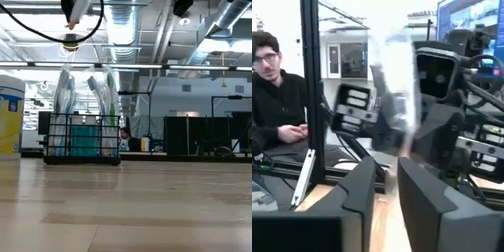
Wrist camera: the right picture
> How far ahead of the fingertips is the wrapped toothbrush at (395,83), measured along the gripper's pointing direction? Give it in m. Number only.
0.046
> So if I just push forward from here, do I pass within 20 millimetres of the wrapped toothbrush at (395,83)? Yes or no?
no
